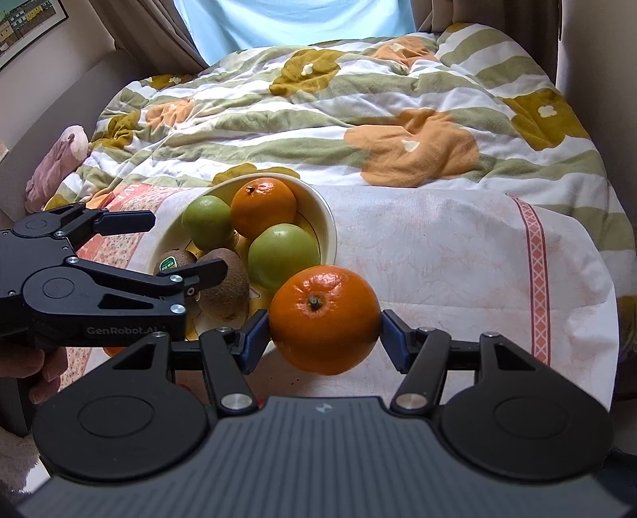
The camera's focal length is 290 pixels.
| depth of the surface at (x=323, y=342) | 11.6 centimetres. |
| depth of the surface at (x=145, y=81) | 115.3 centimetres. |
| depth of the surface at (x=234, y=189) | 30.8 centimetres. |
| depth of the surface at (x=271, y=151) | 67.3 centimetres. |
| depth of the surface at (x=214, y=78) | 109.6 centimetres. |
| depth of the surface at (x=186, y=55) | 123.1 centimetres. |
